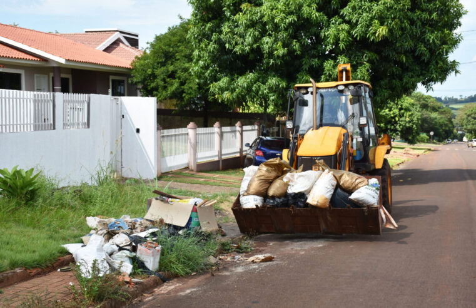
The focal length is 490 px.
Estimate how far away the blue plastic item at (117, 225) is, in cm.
752.3
